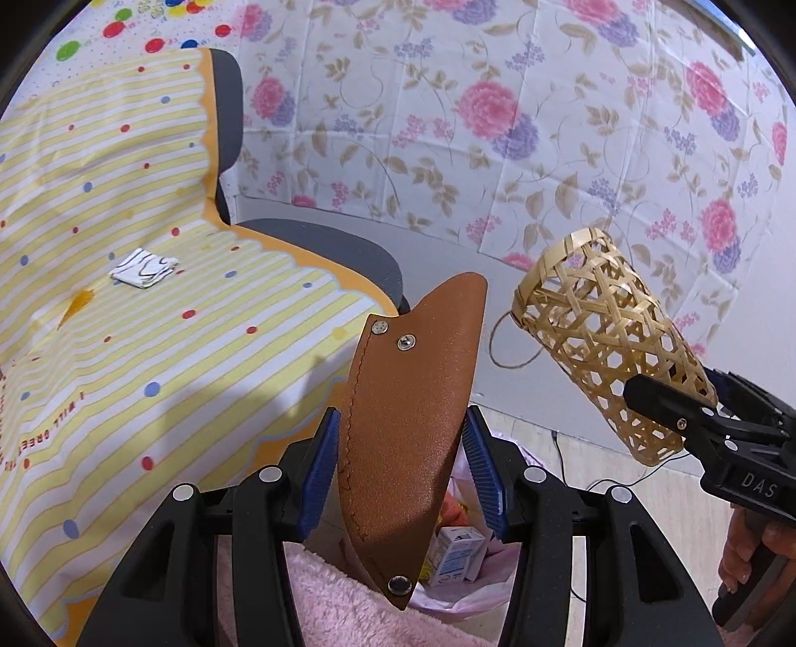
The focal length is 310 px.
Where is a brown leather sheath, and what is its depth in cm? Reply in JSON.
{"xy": [413, 418], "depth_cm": 11.5}
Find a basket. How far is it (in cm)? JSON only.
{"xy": [607, 338], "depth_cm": 13.2}
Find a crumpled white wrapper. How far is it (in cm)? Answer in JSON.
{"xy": [143, 261], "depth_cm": 30.8}
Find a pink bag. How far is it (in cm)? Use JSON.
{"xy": [447, 592], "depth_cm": 36.1}
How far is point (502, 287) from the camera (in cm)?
58.8
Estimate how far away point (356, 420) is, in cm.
11.7
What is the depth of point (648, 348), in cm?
11.6
